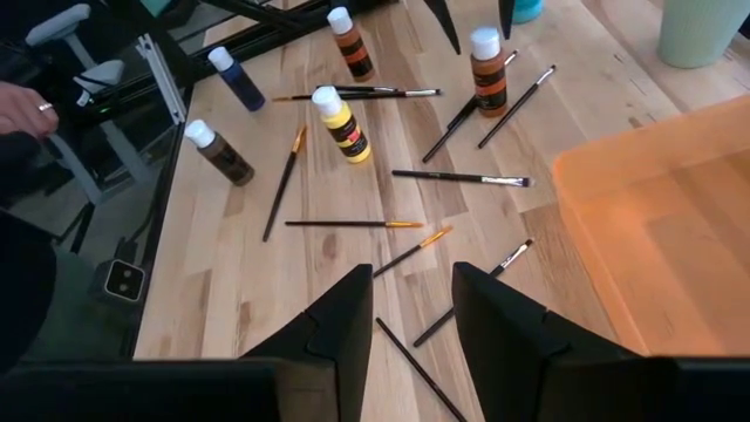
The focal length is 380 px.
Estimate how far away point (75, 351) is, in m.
0.417
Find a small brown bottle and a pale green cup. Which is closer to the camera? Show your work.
Small brown bottle: pixel (209, 141), depth ~ 44.9 cm
Pale green cup: pixel (701, 22), depth ~ 34.5 cm
Depths: 34.5 < 44.9
Closer: pale green cup
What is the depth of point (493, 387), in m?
0.079
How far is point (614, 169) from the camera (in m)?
0.332
